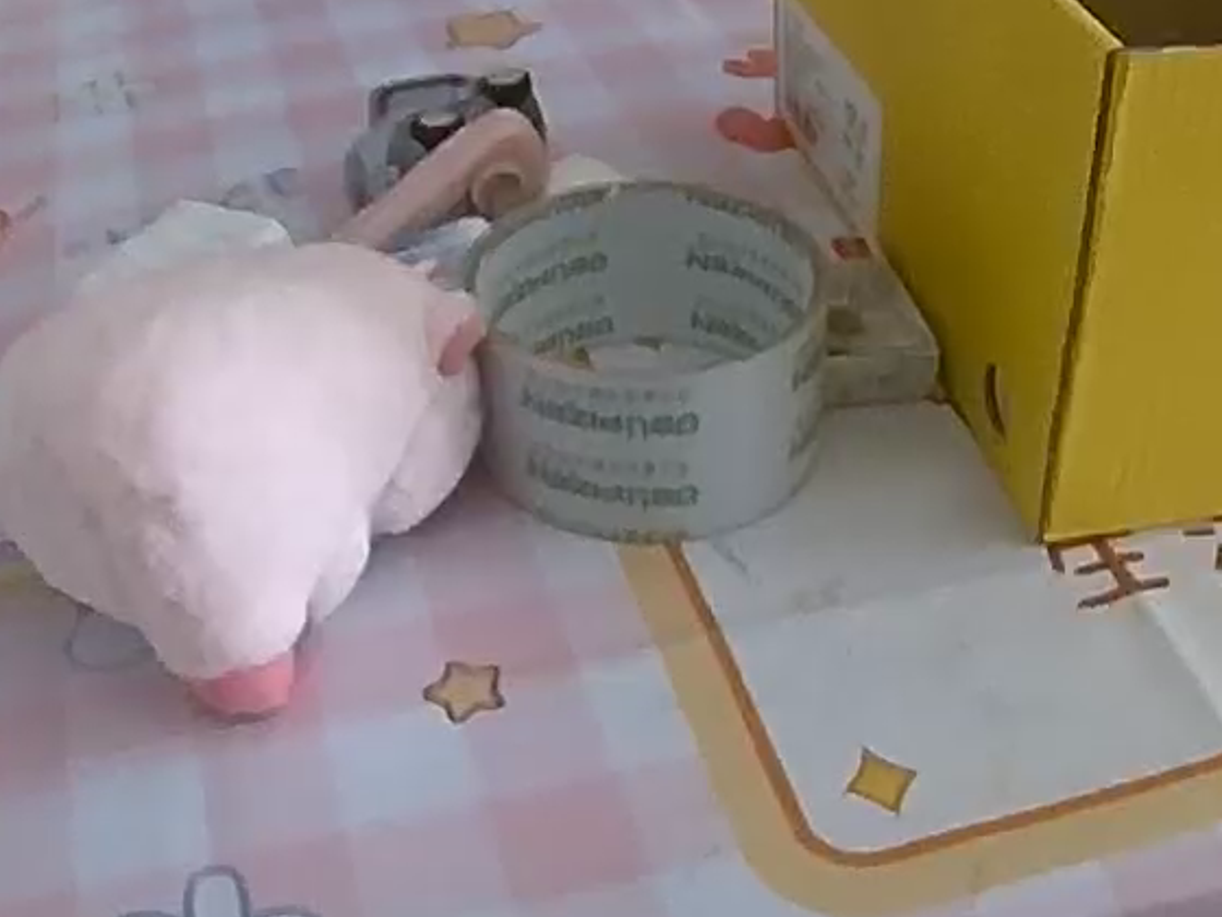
With 12 o'clock as straight ahead, which is closer to the direction of the pink plush pig for a viewer at the camera looking where it looks: 9 o'clock or 3 o'clock? -> 9 o'clock
Where would you grab the pink plush pig, its left or right side, to pull it in toward the middle of the image? -> Right
